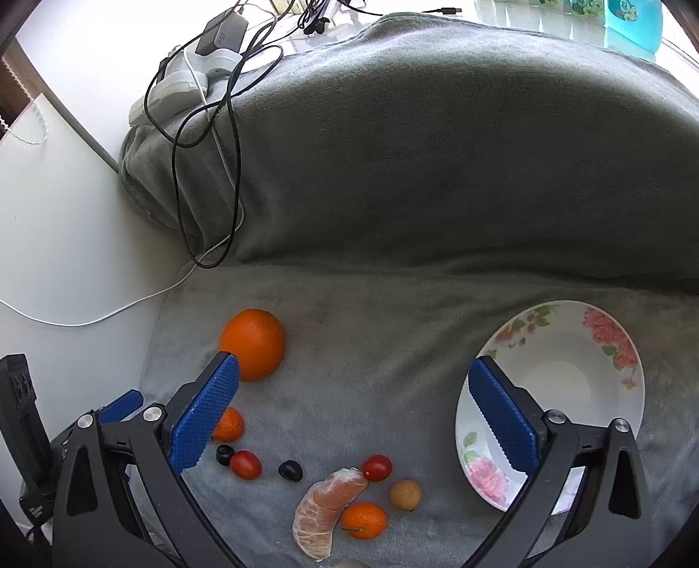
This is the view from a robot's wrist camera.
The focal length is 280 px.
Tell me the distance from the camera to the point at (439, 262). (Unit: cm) 28
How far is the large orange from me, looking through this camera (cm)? 25
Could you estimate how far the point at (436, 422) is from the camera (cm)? 20
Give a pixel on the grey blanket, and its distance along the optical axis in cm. (395, 353), 24cm
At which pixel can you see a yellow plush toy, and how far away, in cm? no yellow plush toy in view
